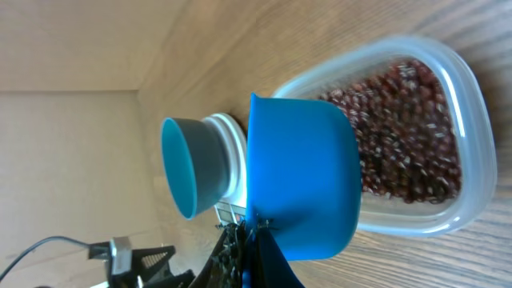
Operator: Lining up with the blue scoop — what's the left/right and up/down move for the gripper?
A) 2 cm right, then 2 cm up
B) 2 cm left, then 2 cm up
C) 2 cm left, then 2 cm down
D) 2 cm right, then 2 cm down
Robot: A
